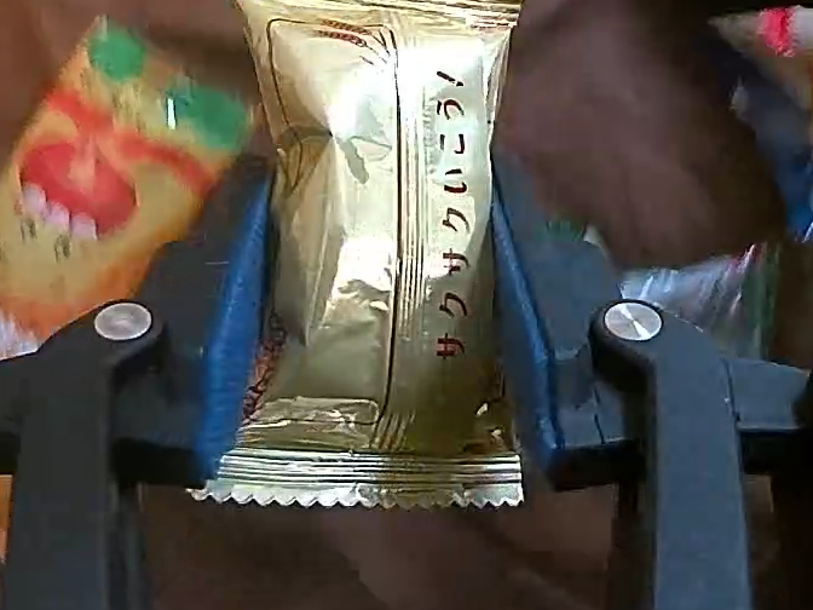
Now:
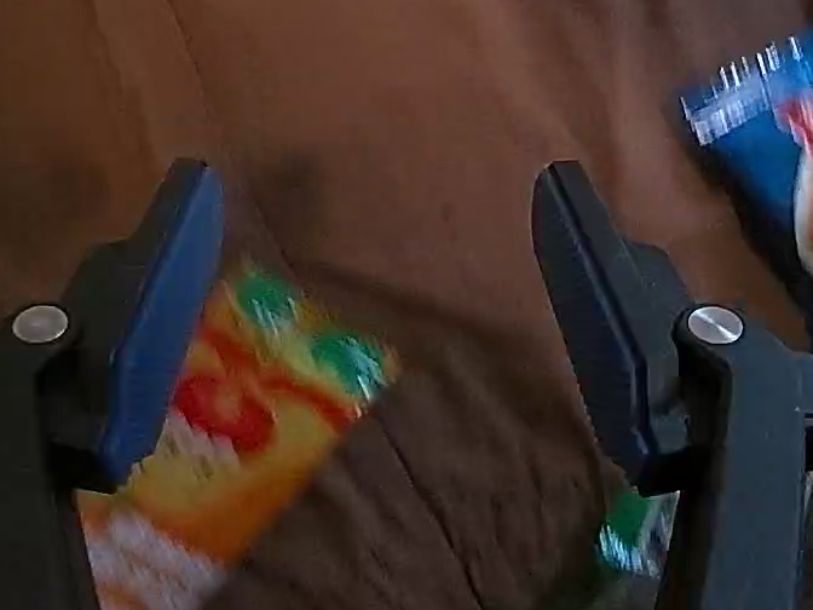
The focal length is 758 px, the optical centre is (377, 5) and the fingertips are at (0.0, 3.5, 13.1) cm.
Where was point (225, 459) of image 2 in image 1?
[83, 235]
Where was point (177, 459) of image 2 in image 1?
[34, 240]
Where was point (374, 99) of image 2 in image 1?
out of view
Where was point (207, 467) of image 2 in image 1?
[65, 246]
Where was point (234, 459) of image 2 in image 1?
[93, 235]
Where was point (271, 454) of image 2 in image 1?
[131, 225]
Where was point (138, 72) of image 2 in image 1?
out of view
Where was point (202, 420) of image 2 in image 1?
[59, 195]
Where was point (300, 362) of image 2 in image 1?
[157, 120]
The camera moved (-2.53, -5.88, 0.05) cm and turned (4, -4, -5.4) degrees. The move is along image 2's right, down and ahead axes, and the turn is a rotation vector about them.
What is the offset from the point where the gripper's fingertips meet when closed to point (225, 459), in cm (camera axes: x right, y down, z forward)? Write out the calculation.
In image 1: (83, 235)
Lens distortion: too large to triangulate
Depth ≈ 17.3 cm
Right of the camera ≈ -4.1 cm
Down from the camera ≈ 12.1 cm
Offset = (right, down, depth) - fingertips = (-4.1, 12.1, 17.3) - (0.0, 3.5, 13.1) = (-4.1, 8.6, 4.2) cm
Between the fingers? no
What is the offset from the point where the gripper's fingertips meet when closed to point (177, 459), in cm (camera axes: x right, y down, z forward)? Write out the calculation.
In image 1: (34, 240)
Lens distortion: too large to triangulate
Depth ≈ 17.0 cm
Right of the camera ≈ -5.3 cm
Down from the camera ≈ 12.1 cm
Offset = (right, down, depth) - fingertips = (-5.3, 12.1, 17.0) - (0.0, 3.5, 13.1) = (-5.3, 8.6, 3.9) cm
Between the fingers? no
